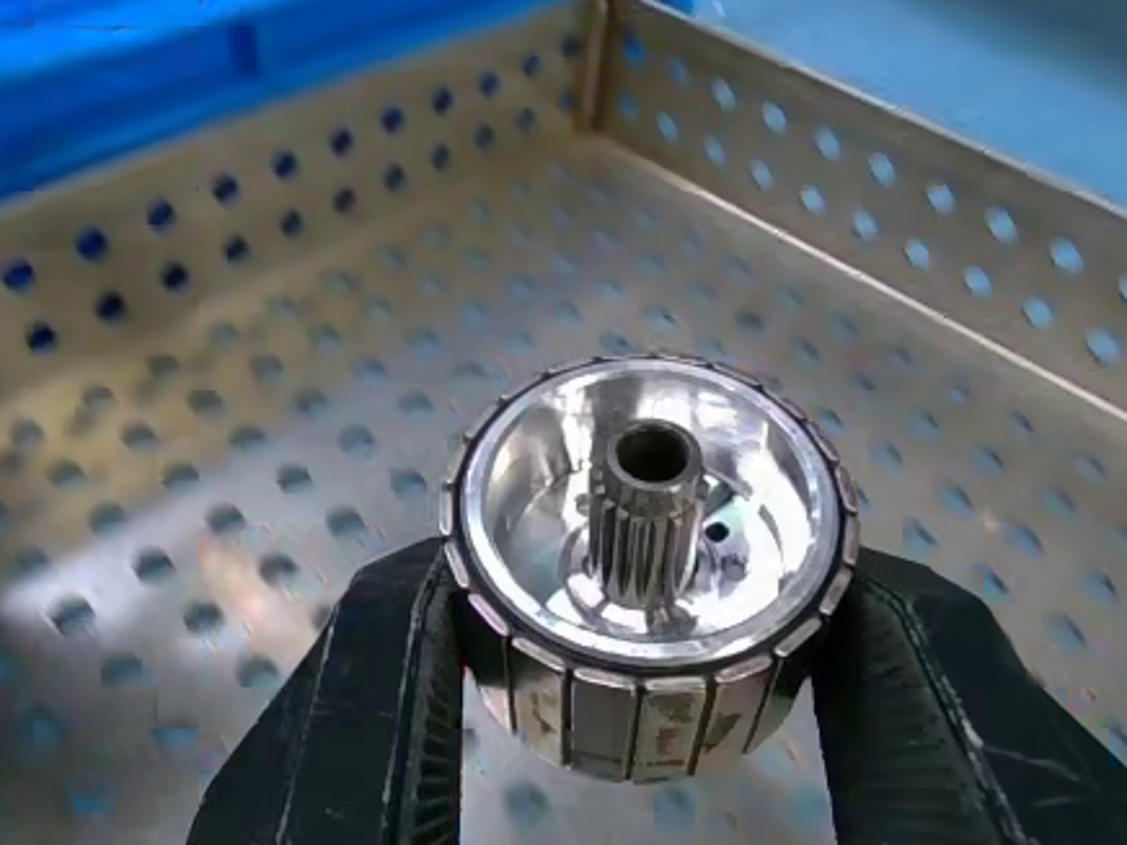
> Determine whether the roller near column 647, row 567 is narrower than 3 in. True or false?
true
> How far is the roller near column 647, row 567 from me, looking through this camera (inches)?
3.3 in.
